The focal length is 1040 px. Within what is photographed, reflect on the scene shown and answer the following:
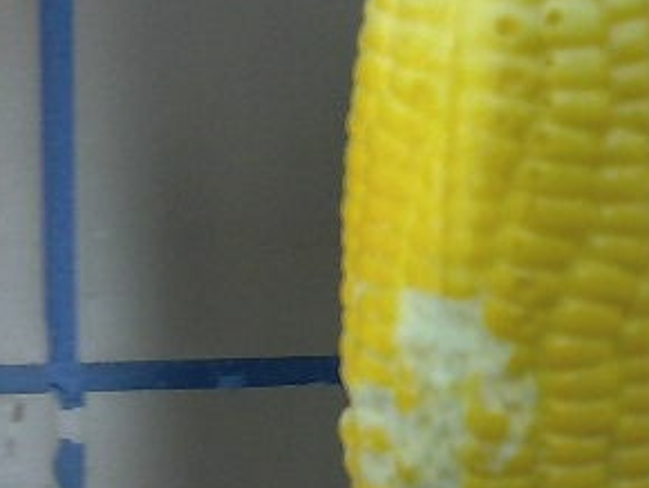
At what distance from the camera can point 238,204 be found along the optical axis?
0.341 m

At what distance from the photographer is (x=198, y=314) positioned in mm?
349

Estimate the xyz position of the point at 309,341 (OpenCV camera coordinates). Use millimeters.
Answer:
(-5, 32, 352)

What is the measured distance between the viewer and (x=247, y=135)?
1.102ft

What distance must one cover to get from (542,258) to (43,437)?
0.887 ft

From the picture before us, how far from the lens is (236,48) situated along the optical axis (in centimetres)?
32.9

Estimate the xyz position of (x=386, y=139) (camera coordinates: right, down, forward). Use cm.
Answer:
(0.8, -1.3, 12.8)

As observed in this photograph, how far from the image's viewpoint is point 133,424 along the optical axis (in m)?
0.356

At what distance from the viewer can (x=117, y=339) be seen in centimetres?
35.0

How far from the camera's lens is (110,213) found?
34.0 centimetres

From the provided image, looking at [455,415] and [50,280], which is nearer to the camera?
[455,415]

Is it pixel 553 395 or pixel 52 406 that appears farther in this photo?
pixel 52 406

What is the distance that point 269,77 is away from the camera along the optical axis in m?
0.332

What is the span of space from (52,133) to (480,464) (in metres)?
0.241

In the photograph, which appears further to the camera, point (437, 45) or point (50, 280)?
point (50, 280)

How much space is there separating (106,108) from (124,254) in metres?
0.047

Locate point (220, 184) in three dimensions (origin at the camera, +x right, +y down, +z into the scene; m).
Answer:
(-0.033, -0.019, 0.339)

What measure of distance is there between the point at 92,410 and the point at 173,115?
0.332ft

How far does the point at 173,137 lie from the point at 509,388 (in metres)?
0.229

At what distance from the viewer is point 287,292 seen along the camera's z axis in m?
0.348
